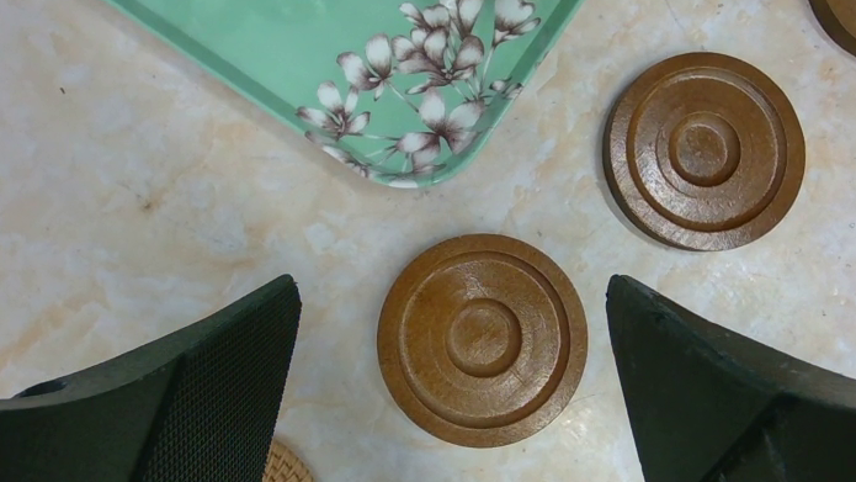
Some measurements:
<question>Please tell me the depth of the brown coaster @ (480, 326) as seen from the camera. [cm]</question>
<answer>Around 28 cm</answer>
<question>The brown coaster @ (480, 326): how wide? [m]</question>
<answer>Around 0.11 m</answer>
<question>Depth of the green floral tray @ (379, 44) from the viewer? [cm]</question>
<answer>Around 29 cm</answer>
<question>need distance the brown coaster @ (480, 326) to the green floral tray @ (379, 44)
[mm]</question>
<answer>Around 162 mm</answer>
